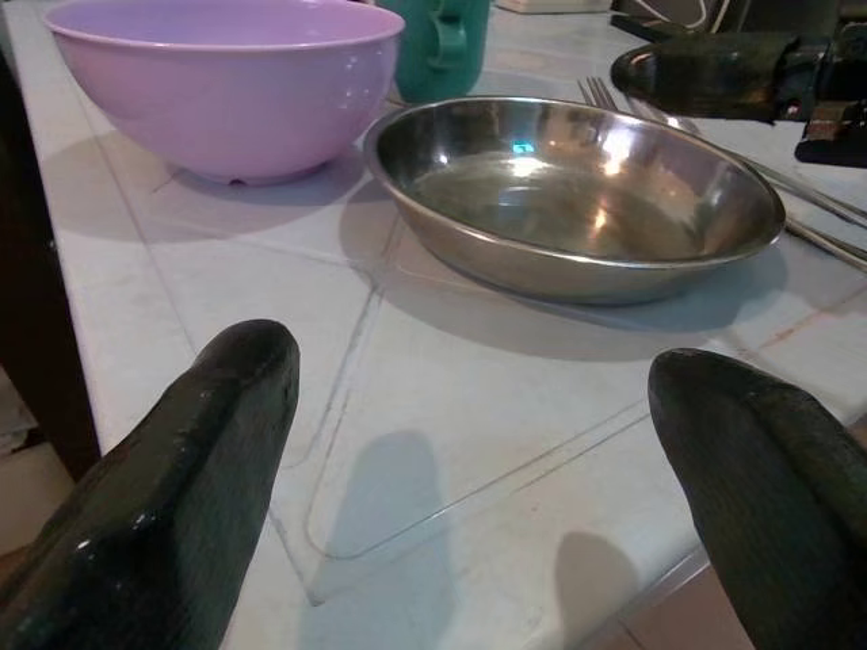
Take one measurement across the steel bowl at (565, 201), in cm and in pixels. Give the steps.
Actual size ≈ 13.9 cm
Edge pixels: (380, 181), (782, 226)
Size in pixels = √((782 − 380)² + (226 − 181)²) = 405 px
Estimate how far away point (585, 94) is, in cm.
41.8
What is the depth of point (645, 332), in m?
0.189
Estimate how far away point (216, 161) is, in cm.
22.3
